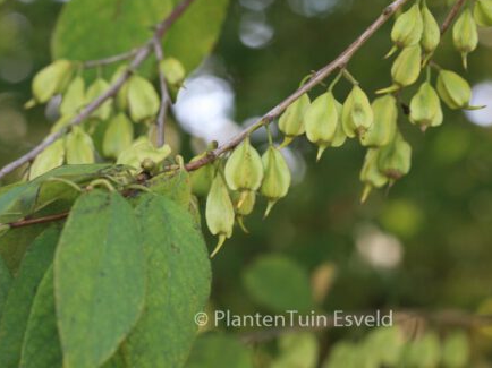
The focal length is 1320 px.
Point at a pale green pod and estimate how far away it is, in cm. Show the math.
Pixel: (219, 212)
Edges: (217, 253), (219, 173)
Size in the image = sqrt((219 - 217)^2 + (253 - 173)^2) = 80 px
True size: about 3.4 cm
Distance from the camera = focal length * true size / size in the image = 1320 * 3.4 / 80 = 56.1 cm
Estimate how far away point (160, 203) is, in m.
0.537
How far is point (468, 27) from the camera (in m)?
0.600
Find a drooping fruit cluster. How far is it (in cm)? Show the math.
Pixel: (104, 118)
Edges: (27, 105), (177, 93)
Size in the image = sqrt((177 - 27)^2 + (105 - 93)^2) = 150 px
True size: about 7.9 cm
Distance from the camera = focal length * true size / size in the image = 1320 * 7.9 / 150 = 69.5 cm
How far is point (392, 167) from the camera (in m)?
0.625
